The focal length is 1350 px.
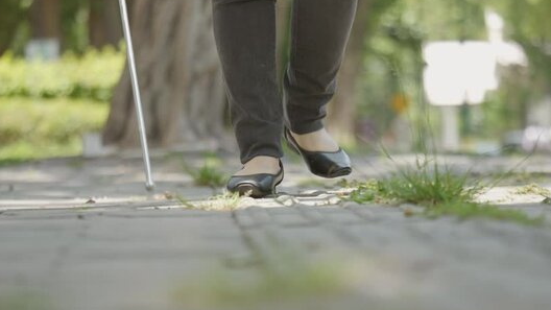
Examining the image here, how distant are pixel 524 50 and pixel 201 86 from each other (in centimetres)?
2246

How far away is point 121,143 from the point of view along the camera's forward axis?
1195 centimetres

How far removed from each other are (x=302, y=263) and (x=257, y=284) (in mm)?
255

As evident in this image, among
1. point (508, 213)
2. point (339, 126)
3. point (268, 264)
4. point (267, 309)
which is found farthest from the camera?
point (339, 126)

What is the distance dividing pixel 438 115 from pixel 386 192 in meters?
55.3

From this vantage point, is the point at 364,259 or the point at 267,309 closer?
the point at 267,309

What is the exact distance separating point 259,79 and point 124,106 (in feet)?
24.1

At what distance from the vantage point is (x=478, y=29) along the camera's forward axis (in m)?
31.9

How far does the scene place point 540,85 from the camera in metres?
34.1

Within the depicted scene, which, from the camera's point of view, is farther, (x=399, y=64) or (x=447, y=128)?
(x=447, y=128)

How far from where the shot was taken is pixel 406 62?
37220 millimetres

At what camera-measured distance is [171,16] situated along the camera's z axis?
1182 cm

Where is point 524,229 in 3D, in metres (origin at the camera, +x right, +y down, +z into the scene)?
(0.59, 0.18, 3.23)

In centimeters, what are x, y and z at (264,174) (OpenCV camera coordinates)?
(-4, 7, 466)

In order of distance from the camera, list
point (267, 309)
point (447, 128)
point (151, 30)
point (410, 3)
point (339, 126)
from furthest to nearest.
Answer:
point (447, 128) > point (410, 3) > point (339, 126) > point (151, 30) > point (267, 309)

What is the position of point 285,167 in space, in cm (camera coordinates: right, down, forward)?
(6, 8, 840)

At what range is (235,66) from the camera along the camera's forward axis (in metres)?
4.74

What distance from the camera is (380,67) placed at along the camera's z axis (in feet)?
160

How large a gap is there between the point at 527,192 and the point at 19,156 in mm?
9603

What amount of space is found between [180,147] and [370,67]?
39.5 meters

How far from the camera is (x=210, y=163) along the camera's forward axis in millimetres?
9013

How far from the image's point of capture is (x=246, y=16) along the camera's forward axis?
4684 millimetres

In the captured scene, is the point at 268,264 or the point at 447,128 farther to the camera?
the point at 447,128
